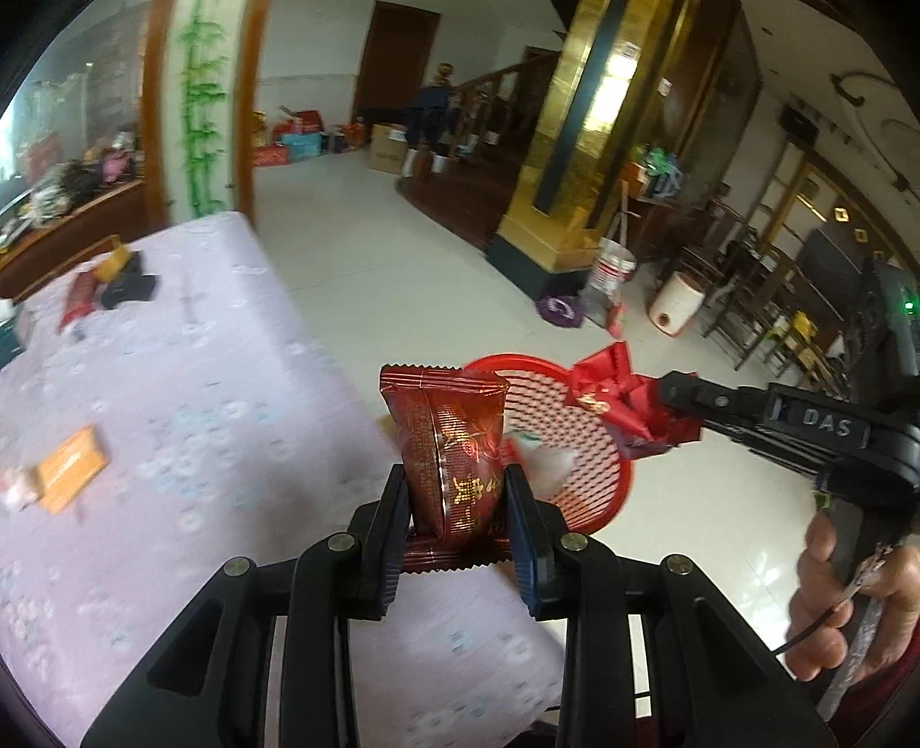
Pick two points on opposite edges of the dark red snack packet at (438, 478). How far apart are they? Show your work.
Actual size ≈ 6.0 cm
Endpoints: (435, 555), (444, 368)
Size in the image = √((444 - 435)² + (555 - 368)²) = 187 px
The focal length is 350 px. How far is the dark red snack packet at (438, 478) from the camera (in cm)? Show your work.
Depth = focal length · actual size / size in the image = 350 · 6.0 / 187 = 11.2 cm
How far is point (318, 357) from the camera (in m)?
0.357
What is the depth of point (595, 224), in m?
1.751
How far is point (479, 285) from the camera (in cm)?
193.7
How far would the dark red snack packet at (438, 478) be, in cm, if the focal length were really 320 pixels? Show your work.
Depth = focal length · actual size / size in the image = 320 · 6.0 / 187 = 10.3 cm
